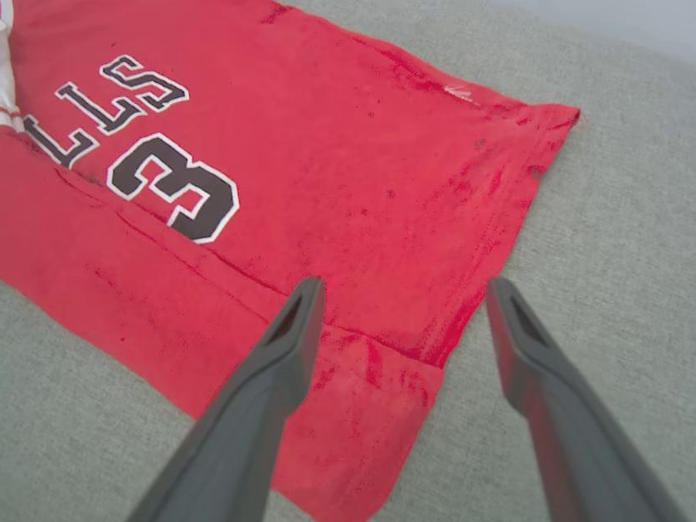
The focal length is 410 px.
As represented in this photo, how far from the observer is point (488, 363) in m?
0.193

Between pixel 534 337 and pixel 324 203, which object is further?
pixel 324 203

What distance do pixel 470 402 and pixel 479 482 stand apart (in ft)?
0.116

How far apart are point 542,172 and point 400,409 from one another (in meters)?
0.156

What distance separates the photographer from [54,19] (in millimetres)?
321

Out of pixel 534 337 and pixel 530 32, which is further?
pixel 530 32

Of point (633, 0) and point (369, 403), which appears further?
point (633, 0)

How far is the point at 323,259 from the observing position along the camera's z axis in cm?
21.7

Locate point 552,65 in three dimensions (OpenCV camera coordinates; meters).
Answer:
(0.147, -0.142, 0.276)

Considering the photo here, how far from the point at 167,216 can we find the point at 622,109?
0.298 m

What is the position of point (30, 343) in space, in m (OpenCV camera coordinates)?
(-0.162, 0.043, 0.222)

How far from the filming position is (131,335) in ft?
0.685

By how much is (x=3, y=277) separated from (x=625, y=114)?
385 millimetres

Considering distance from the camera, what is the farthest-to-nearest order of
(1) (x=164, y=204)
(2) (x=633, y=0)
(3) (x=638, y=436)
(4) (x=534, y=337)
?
(2) (x=633, y=0), (1) (x=164, y=204), (3) (x=638, y=436), (4) (x=534, y=337)

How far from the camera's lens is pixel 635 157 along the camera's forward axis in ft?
0.776

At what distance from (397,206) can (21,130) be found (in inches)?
9.38

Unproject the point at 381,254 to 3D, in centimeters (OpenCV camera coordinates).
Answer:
(1.8, -0.4, 21.7)

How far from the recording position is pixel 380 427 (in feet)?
0.583

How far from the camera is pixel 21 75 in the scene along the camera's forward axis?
0.298 metres

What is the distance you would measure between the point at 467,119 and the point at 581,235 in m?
0.100

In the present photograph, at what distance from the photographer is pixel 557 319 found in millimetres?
199

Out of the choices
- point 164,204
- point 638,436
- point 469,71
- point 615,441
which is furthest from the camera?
point 469,71

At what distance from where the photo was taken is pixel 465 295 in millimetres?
202
